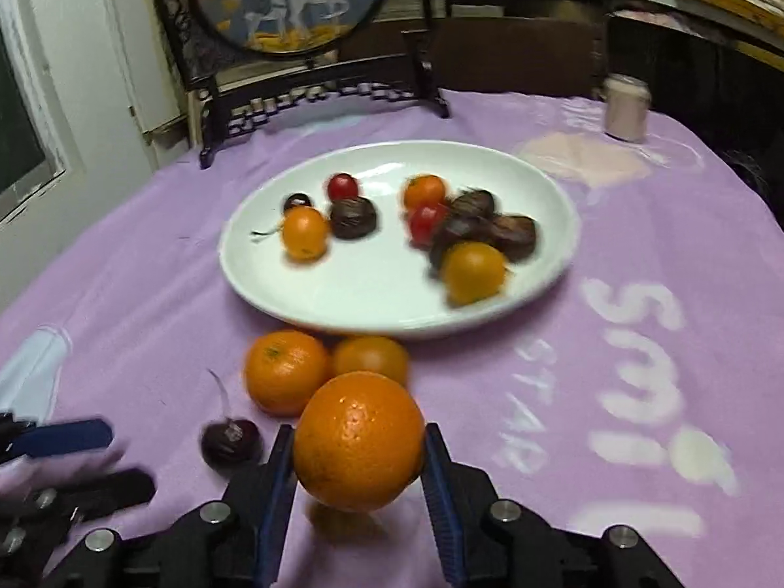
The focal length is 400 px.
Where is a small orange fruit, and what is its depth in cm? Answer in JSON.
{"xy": [361, 428], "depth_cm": 10.4}
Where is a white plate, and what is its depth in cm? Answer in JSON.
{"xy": [373, 283], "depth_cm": 26.0}
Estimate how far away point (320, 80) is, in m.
0.536
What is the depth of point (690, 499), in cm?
12.6
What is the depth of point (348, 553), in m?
0.148
